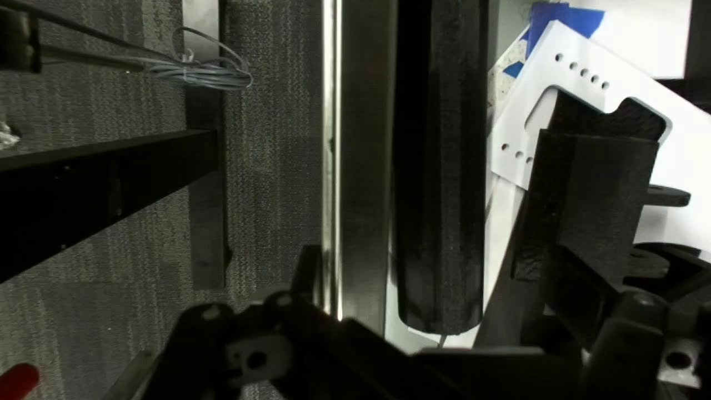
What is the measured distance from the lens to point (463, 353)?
9.6cm

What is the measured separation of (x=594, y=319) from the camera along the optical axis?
0.13 m

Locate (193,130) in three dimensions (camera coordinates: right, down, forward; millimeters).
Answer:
(-306, -134, 757)

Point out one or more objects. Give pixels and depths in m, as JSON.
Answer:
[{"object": "dark beam", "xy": [106, 183], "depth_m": 0.420}]

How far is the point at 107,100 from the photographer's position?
0.85 metres

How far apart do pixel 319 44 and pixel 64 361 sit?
0.96 meters

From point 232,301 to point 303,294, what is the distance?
2.999 feet

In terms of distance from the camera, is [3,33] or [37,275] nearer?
[3,33]

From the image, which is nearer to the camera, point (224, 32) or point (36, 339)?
point (224, 32)

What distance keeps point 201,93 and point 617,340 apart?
0.83 metres

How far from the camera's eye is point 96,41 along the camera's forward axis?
0.82 metres

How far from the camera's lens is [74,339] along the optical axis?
38.08 inches

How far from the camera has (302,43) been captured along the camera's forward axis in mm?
840

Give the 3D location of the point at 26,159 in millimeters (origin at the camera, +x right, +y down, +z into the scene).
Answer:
(-275, -36, 339)

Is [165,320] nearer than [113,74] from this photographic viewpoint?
No

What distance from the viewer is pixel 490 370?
9.0 cm

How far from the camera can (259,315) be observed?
11.1 cm

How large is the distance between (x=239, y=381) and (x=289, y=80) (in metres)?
0.81
